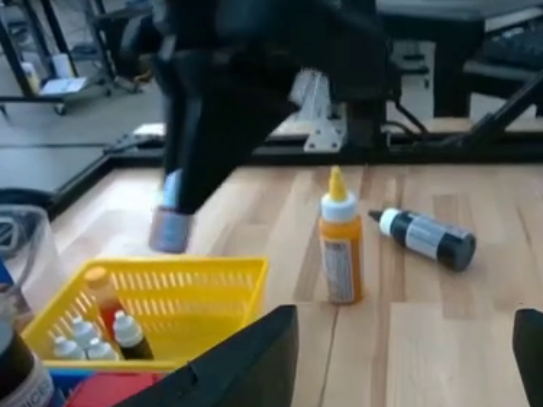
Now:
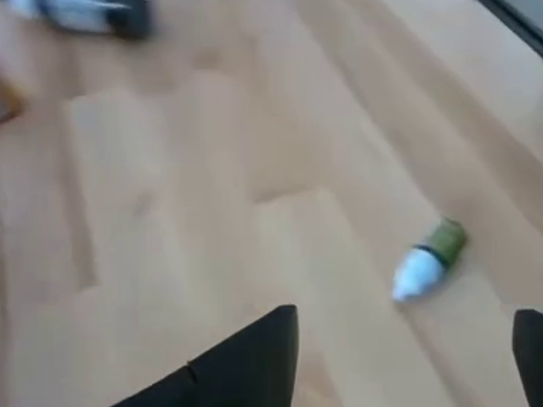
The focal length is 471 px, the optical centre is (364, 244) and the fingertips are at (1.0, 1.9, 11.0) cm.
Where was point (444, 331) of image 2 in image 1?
out of view
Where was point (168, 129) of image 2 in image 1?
[465, 355]
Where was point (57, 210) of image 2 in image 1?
[365, 391]
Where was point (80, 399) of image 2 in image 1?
out of view
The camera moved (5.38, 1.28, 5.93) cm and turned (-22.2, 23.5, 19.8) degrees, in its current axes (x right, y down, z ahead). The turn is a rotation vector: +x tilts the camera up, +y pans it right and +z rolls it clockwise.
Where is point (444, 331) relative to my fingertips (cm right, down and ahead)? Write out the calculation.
Same point in image 1: out of view, so can't triangulate
Estimated depth ~ 22.4 cm
Right of the camera = (x - centre x) * depth / focal length = (444 - 364) * 22.4 / 471 = 3.8 cm
Down from the camera = (y - centre y) * depth / focal length = (331 - 244) * 22.4 / 471 = 4.1 cm
Offset = (right, down, depth) - fingertips = (3.8, 4.1, 22.4) - (1.0, 1.9, 11.0) = (2.8, 2.2, 11.4) cm
Between the fingers? no
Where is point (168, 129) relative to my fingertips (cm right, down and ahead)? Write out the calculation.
Same point in image 1: (465, 355)
Lens distortion: small
Corrected for the turn = (465, 355) rotated by (22.2, -23.5, -19.8) degrees = (270, 164)
Parallax in x = 270 - 168 = 102 px
Pixels from centre = 270 - 364 = -94 px
Depth = (focal length * move right - pixels from centre * move ahead) / parallax = (471 * 5.38 - (-94) * 5.93) / 102 = (2533.98 - (-557.42)) / 102 = 3091.4 / 102 = 30.3 cm
Right of the camera = (x - centre x) * depth / focal length = (168 - 364) * 30.3 / 471 = -12.6 cm
Down from the camera = (y - centre y) * depth / focal length = (129 - 244) * 30.3 / 471 = -7.4 cm
Offset = (right, down, depth) - fingertips = (-12.6, -7.4, 30.3) - (1.0, 1.9, 11.0) = (-13.6, -9.3, 19.3) cm
Between the fingers? no
